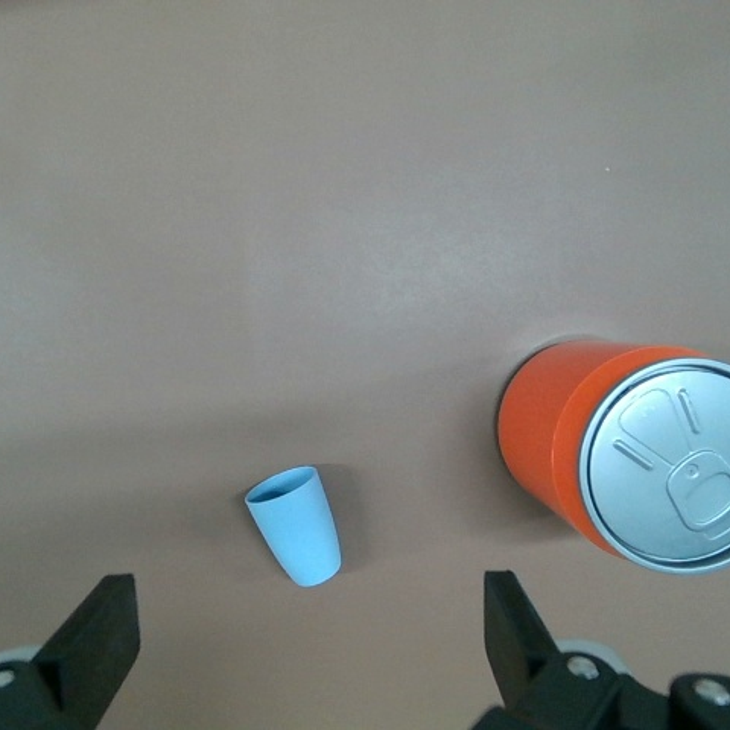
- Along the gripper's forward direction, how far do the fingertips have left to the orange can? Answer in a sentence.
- The remaining forward travel before the fingers are even with the orange can is 27.5cm.
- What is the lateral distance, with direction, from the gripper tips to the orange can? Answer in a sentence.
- To be in line with the orange can, the fingertips should slide 24.5cm to the right.
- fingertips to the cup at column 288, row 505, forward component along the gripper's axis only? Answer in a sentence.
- Projected onto the approach axis, the distance from the fingertips to the cup at column 288, row 505 comes to 40.7cm.
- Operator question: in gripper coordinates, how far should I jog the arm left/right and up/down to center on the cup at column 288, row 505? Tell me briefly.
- You'd move 4.7cm to the left and 12.5cm down.
